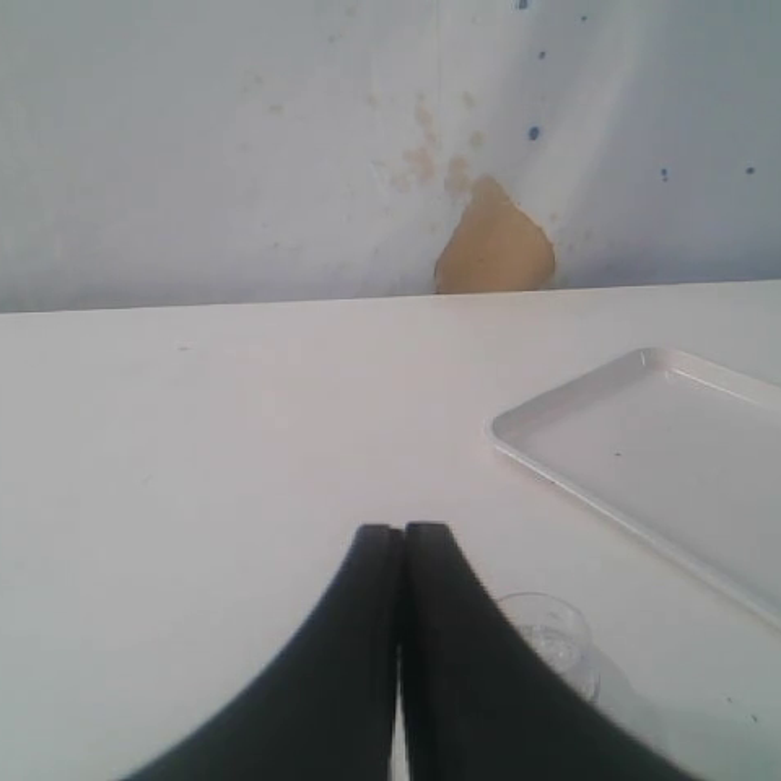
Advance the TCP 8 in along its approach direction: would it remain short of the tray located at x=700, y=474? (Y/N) Y
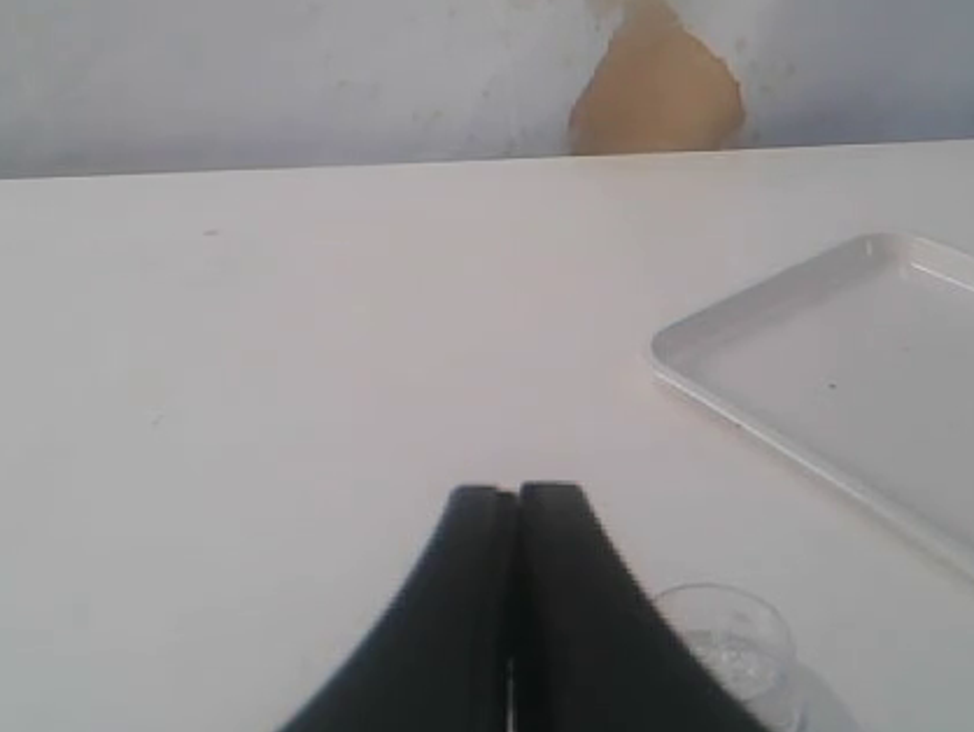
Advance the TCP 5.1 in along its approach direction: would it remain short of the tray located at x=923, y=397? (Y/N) Y
